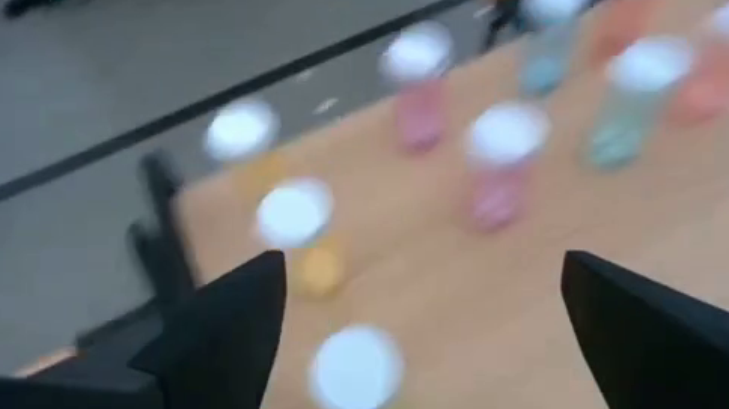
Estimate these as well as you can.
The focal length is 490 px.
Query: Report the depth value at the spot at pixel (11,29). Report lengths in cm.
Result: About 201.4cm.
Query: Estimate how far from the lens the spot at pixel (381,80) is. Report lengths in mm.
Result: About 1615mm.
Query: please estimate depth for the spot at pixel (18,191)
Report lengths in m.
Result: About 1.569m.
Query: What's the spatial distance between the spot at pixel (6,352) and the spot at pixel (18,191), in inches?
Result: About 20.8in.
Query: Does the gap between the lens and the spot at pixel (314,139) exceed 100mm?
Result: Yes.
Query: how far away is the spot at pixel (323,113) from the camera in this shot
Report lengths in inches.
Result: About 62.0in.
